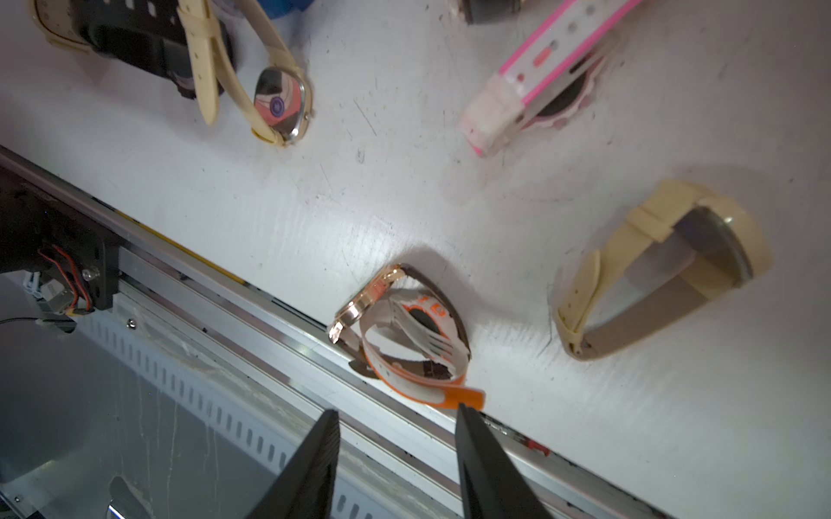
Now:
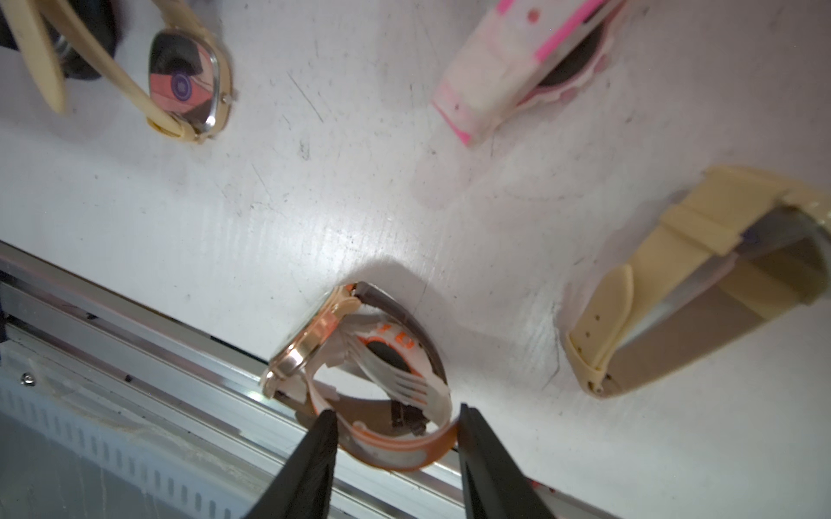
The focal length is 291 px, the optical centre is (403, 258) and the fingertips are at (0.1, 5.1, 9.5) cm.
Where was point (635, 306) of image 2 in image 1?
[601, 280]
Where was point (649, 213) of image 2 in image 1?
[623, 214]
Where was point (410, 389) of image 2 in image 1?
[439, 349]
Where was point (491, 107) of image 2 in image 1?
[494, 132]
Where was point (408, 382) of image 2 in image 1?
[438, 343]
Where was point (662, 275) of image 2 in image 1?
[621, 257]
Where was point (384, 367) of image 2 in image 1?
[420, 329]
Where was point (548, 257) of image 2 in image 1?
[544, 247]
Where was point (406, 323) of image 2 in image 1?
[439, 296]
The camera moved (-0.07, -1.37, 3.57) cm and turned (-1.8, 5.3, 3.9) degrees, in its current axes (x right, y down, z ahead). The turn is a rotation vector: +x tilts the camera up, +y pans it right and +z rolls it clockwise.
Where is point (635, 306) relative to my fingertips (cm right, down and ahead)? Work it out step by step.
In image 1: (601, 280)
Lens distortion: small
Corrected for the turn = (601, 280) rotated by (1.8, -5.3, -3.9) degrees = (564, 258)
Disparity in x = 564 - 635 = -71 px
Pixels from centre = 564 - 403 = 161 px
Depth = (focal length * move right - pixels from centre * move ahead) / disparity = (291 * (-0.07) - 161 * 3.57) / (-71) = (-20.37 - 574.77) / (-71) = -595.14 / (-71) = 8.4 cm
Right of the camera = (x - centre x) * depth / focal length = (635 - 403) * 8.4 / 291 = 6.7 cm
Down from the camera = (y - centre y) * depth / focal length = (306 - 258) * 8.4 / 291 = 1.4 cm
From the fingertips = (right, down, depth) - fingertips = (6.7, 1.4, 8.4) - (0.1, 5.1, 9.5) = (6.6, -3.7, -1.1) cm
Would the fingertips close on that exact spot? no
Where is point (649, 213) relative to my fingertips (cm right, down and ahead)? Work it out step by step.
In image 1: (623, 214)
Lens distortion: small
Corrected for the turn = (623, 214) rotated by (1.8, -5.3, -3.9) degrees = (581, 194)
Disparity in x = 581 - 649 = -68 px
Pixels from centre = 581 - 403 = 178 px
Depth = (focal length * move right - pixels from centre * move ahead) / disparity = (291 * (-0.07) - 178 * 3.57) / (-68) = (-20.37 - 635.46) / (-68) = -655.83 / (-68) = 9.6 cm
Right of the camera = (x - centre x) * depth / focal length = (649 - 403) * 9.6 / 291 = 8.1 cm
Down from the camera = (y - centre y) * depth / focal length = (213 - 258) * 9.6 / 291 = -1.5 cm
From the fingertips = (right, down, depth) - fingertips = (8.1, -1.5, 9.6) - (0.1, 5.1, 9.5) = (8.0, -6.6, 0.1) cm
Would the fingertips close on that exact spot? no
